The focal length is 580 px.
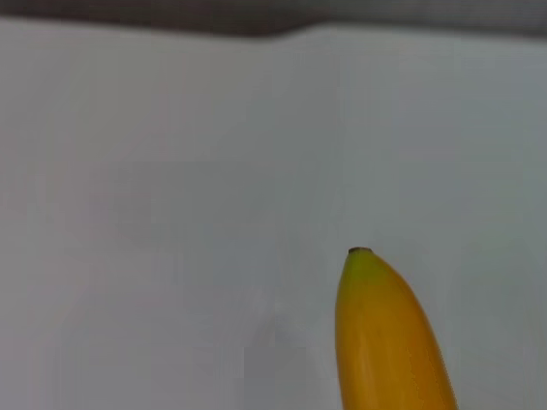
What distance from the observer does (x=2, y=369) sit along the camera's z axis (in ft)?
0.920

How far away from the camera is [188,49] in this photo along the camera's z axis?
422 mm

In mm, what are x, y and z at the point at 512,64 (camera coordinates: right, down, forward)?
(162, -95, 398)

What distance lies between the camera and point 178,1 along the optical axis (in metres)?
0.467

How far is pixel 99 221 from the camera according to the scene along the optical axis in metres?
0.333

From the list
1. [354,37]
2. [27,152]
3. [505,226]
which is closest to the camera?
[505,226]

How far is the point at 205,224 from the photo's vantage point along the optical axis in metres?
0.330

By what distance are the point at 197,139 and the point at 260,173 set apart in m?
0.050

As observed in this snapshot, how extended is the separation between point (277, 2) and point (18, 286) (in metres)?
0.277

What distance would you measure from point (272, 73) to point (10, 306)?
22.0cm

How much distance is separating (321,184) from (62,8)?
0.295 m

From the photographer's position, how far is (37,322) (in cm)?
29.5

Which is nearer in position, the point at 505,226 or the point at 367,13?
the point at 505,226

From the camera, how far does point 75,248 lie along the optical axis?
0.321 metres

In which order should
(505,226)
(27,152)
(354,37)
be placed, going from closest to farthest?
(505,226)
(27,152)
(354,37)

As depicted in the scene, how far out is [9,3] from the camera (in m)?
0.499

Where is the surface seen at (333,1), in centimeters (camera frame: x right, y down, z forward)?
(4.5, -15.1, 43.8)

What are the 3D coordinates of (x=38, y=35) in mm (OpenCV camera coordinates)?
(-172, -124, 436)

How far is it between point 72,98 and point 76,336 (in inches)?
6.90

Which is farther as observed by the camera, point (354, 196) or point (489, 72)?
point (489, 72)

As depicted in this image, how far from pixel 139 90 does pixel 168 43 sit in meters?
0.051

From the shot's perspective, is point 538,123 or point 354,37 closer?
point 538,123

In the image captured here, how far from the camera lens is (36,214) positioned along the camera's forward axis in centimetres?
33.5
